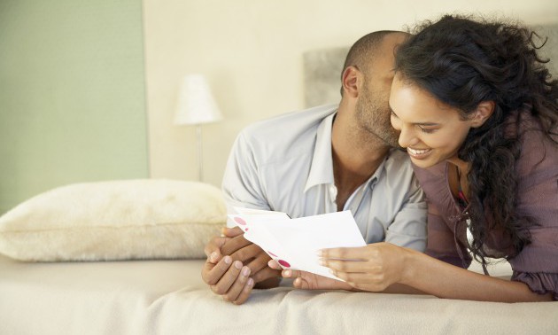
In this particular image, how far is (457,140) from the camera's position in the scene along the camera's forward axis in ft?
4.84

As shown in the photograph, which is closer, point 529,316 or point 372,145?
point 529,316

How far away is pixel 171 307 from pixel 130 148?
326cm

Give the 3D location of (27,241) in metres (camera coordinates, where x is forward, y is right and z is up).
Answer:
(2.04, -0.79, -0.23)

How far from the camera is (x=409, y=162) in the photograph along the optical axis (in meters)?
1.90

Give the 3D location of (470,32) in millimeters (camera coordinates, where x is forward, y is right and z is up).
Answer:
(1423, 419, 295)

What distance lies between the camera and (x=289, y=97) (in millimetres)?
4180

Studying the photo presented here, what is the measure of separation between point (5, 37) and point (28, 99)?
518mm

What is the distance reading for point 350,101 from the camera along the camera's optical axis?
1897 mm

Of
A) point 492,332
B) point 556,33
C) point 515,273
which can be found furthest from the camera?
point 556,33

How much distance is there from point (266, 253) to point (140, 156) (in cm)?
323

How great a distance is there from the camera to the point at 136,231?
2102 millimetres

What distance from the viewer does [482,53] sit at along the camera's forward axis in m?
1.41

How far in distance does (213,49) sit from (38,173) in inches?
65.6

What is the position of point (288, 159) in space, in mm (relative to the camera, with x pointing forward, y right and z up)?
(1901, 27, 22)

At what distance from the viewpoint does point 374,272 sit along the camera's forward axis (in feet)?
4.49

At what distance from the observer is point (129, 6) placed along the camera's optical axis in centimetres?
466

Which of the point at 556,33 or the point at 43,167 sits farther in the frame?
the point at 43,167

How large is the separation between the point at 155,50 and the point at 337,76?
4.81 ft

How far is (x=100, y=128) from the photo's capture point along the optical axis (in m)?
4.72

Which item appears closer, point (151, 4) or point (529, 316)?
point (529, 316)

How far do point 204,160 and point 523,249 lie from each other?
331 cm

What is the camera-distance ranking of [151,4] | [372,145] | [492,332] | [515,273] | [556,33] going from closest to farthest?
[492,332] → [515,273] → [372,145] → [556,33] → [151,4]
